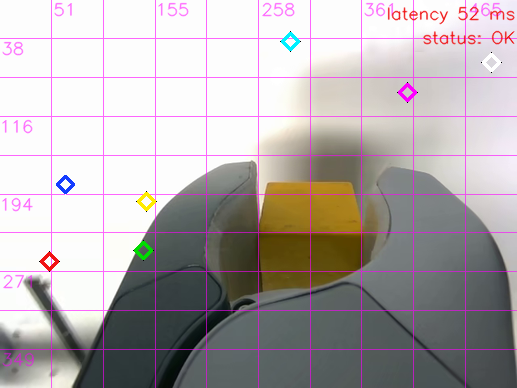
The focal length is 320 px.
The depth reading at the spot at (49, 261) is 31.1 cm.
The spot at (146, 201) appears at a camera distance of 27.1 cm.
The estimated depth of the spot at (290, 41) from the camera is 20.8 cm.
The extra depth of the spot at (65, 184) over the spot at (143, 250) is 19.1 cm.
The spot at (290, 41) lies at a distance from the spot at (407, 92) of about 8.7 cm.
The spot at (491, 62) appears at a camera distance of 20.2 cm.
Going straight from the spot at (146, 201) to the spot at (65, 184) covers 7.3 cm.
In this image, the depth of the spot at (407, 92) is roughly 21.5 cm.
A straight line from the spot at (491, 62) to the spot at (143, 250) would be 24.0 cm long.
